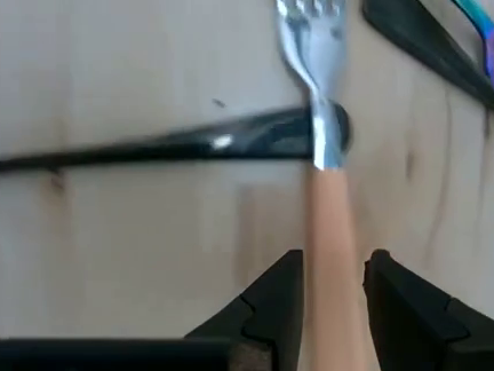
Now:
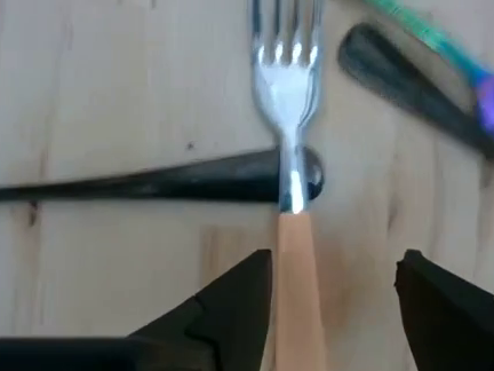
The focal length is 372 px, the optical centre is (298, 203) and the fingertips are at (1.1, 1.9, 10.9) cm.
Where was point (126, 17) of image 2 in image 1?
out of view
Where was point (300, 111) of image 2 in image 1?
[328, 67]
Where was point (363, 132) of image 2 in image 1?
[385, 86]
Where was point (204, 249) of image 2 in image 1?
[238, 209]
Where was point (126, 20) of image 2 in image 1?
out of view
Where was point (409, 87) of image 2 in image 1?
[427, 40]
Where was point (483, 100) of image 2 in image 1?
[489, 52]
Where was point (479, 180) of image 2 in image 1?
[483, 129]
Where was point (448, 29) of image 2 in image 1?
out of view
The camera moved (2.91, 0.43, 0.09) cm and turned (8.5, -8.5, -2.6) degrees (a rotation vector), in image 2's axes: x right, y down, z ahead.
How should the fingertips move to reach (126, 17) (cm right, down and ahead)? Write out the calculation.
In image 1: out of view, so can't triangulate
Depth by eye ≈ 11.9 cm
Right of the camera = (x - centre x) · depth / focal length = (126 - 298) · 11.9 / 372 = -5.5 cm
Down from the camera = (y - centre y) · depth / focal length = (17 - 203) · 11.9 / 372 = -6.0 cm
Offset = (right, down, depth) - fingertips = (-5.5, -6.0, 11.9) - (1.1, 1.9, 10.9) = (-6.6, -7.9, 1.0) cm
Between the fingers? no
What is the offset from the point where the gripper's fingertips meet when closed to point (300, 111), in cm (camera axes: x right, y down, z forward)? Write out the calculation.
In image 1: (328, 67)
Lens distortion: small
With the camera's turn undone = (328, 67) rotated by (-8.5, 8.5, 2.6) degrees = (387, 127)
Parallax in x = 387 - 300 = 87 px
Pixels from centre = 387 - 298 = 89 px
Depth = (focal length · move right - pixels from centre · move ahead) / parallax = (372 · 2.91 - 89 · 0.09) / 87 = (1082.52 - 8.01) / 87 = 1074.51 / 87 = 12.4 cm
Right of the camera = (x - centre x) · depth / focal length = (300 - 298) · 12.4 / 372 = 0.1 cm
Down from the camera = (y - centre y) · depth / focal length = (111 - 203) · 12.4 / 372 = -3.1 cm
Offset = (right, down, depth) - fingertips = (0.1, -3.1, 12.4) - (1.1, 1.9, 10.9) = (-1.0, -5.0, 1.5) cm
Between the fingers? no
